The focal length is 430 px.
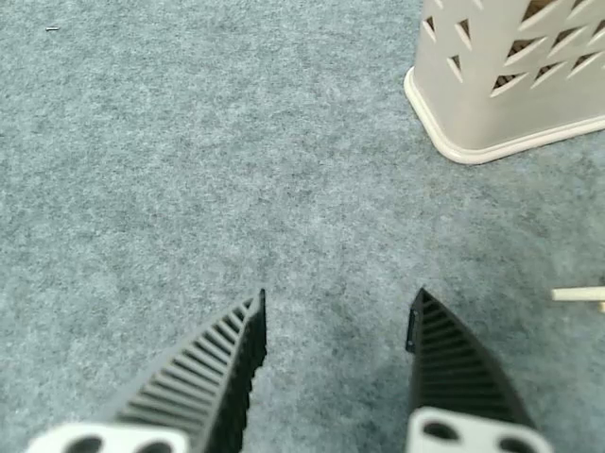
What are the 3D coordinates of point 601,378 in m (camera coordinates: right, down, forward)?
(0.112, 0.057, 0.155)

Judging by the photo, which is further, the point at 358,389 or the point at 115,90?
the point at 115,90

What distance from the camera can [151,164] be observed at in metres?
0.193

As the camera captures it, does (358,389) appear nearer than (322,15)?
Yes

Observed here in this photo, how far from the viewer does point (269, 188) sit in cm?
18.6

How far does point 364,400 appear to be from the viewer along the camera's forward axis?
6.10 inches

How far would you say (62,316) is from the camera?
0.168m

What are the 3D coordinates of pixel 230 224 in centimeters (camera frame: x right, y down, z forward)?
(-2.7, 0.1, 18.1)

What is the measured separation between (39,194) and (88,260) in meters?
0.043

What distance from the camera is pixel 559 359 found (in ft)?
0.516

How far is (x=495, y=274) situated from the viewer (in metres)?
0.169

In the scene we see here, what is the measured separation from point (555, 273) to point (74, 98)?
231mm

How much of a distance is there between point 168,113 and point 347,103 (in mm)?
85

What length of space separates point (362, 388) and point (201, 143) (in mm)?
124

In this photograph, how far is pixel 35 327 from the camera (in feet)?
0.547

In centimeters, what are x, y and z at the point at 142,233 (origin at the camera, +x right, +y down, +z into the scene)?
(-6.5, 0.5, 18.2)

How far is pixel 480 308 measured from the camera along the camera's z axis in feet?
0.548

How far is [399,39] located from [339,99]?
0.153ft

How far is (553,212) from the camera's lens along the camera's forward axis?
0.178m

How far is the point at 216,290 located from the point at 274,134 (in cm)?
7.5
